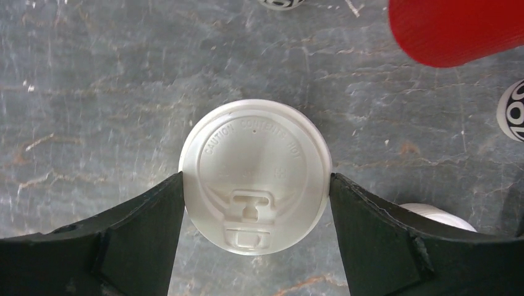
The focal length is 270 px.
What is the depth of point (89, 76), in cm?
25.9
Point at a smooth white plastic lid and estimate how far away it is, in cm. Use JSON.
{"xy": [255, 163], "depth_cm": 14.3}
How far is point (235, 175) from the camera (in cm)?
14.5
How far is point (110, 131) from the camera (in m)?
0.264
